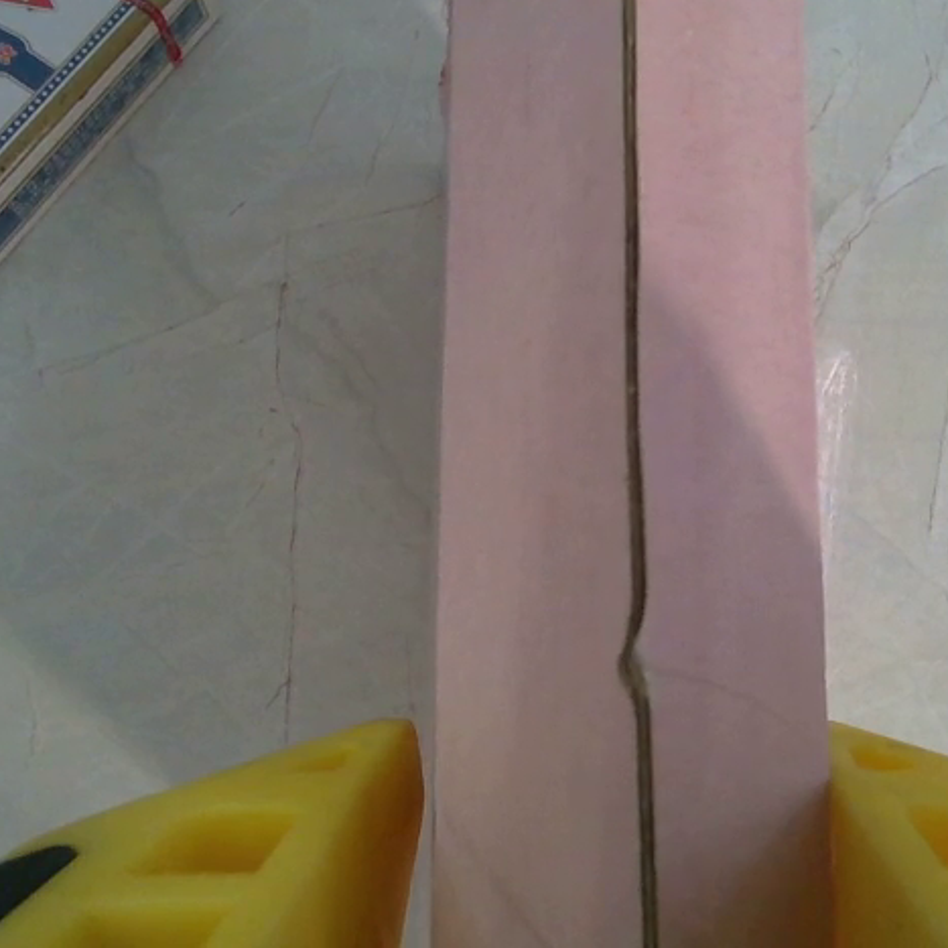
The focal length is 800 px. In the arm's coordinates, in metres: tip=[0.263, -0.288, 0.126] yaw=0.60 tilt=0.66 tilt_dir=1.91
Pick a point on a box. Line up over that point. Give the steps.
Box: pixel (57, 55)
Spot straight below the gripper: (600, 765)
Gap right in the picture ≈ -0.105 m
Gap up in the picture ≈ 0.140 m
Picture right, in the arm's axes = (cos(yaw), sin(yaw)) = (cos(0.60), sin(0.60)) = (0.825, 0.565)
Picture up, in the arm's axes = (-sin(yaw), cos(yaw)) = (-0.565, 0.825)
Move = gap right × picture right + gap up × picture up = -0.105 × (0.825, 0.565) + 0.140 × (-0.565, 0.825) = (-0.166, 0.056) m
New position = tip + move = (0.263, -0.288) + (-0.166, 0.056) = (0.097, -0.232) m
Distance to move = √((-0.166)² + 0.056²) = 0.175 m
Lined up already (within 0.02 m)? 0.175 ≥ 0.02, so no
